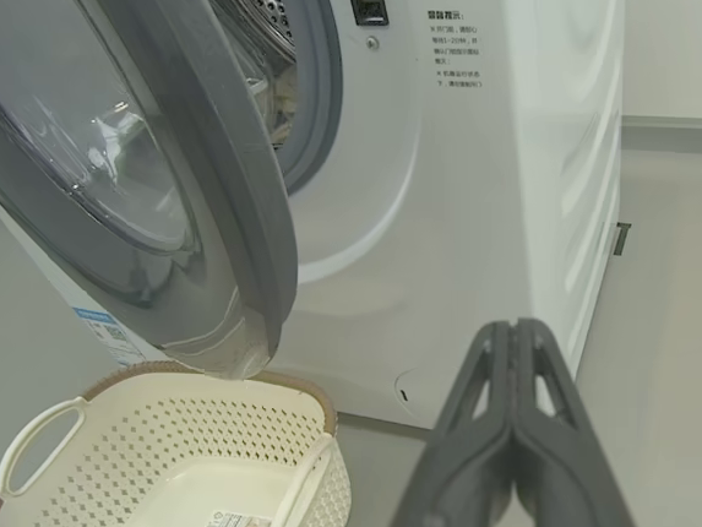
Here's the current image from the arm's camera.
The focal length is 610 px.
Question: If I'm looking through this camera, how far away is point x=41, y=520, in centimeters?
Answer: 63.7 cm from the camera.

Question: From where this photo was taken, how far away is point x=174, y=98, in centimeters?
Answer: It's 26.6 cm away.

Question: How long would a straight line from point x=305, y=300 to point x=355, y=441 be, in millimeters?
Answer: That's roughly 212 mm.

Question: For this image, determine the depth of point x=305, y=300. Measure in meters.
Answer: Somewhere near 0.589 m.

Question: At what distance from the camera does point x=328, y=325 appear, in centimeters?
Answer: It's 60.0 cm away.

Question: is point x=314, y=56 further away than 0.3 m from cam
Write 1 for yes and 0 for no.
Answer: 1

